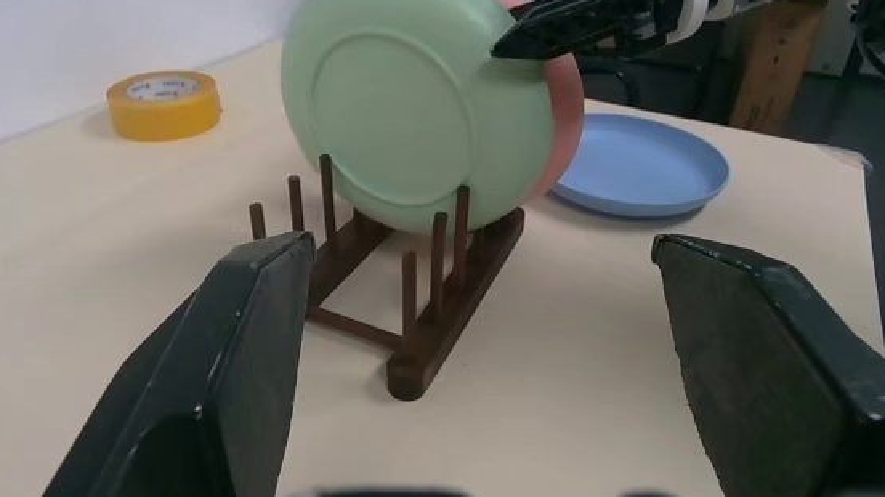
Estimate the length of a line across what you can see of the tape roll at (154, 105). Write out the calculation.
True span ≈ 10.4 cm
Edge pixels: (108, 105), (218, 105)
Span in pixels = 218 - 108 = 110 px
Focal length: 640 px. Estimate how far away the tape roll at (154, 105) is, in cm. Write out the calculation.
Depth = focal length × true span / span in pixels = 640 × 10.4 / 110 = 60.5 cm
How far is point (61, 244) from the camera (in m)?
0.464
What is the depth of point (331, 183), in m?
0.415
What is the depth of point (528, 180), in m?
0.380
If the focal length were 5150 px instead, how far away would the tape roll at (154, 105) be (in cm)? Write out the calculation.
Depth = focal length × true span / span in pixels = 5150 × 10.4 / 110 = 486.9 cm
